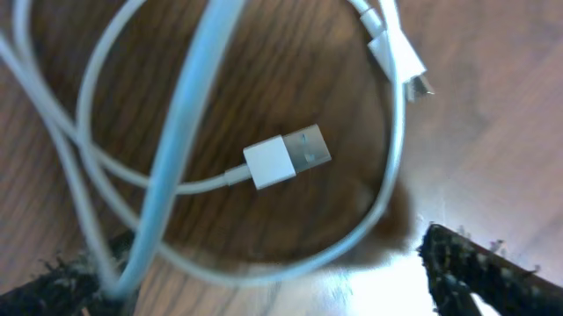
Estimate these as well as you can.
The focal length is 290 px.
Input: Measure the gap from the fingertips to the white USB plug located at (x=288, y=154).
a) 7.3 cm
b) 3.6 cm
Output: b)
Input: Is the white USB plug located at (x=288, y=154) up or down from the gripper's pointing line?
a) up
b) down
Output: a)
